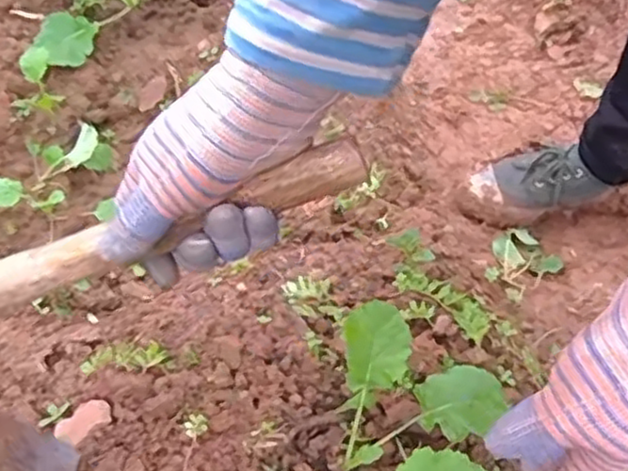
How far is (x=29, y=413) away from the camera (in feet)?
2.079

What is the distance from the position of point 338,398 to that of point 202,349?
0.436 ft

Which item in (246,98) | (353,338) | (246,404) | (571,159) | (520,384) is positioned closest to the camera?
(246,98)

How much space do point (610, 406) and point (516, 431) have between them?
51 mm

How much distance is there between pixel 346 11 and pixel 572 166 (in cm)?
70.1

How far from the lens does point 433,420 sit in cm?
57.6

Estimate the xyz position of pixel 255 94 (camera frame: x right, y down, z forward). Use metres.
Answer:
(-0.028, -0.068, 0.347)

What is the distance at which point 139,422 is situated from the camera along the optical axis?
584 millimetres

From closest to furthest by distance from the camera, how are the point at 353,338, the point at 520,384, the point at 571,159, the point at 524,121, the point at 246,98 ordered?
the point at 246,98
the point at 353,338
the point at 520,384
the point at 571,159
the point at 524,121

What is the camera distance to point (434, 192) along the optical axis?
103.4 centimetres

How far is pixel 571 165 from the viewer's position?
0.950m

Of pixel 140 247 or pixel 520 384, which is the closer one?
pixel 140 247

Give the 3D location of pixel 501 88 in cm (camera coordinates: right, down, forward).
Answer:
(32.7, -25.6, 124.5)

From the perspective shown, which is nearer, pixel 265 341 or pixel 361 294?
pixel 265 341

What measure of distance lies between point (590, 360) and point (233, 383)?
1.267ft

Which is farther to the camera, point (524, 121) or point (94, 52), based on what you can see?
point (524, 121)

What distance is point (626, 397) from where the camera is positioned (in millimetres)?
274

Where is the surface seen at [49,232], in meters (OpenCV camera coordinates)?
(-0.342, -0.004, 0.921)

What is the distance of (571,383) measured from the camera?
290 millimetres

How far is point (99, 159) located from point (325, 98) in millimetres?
671

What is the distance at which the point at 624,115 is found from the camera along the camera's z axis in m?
0.853

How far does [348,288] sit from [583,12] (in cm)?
74.8

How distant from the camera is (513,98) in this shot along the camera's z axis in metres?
1.216
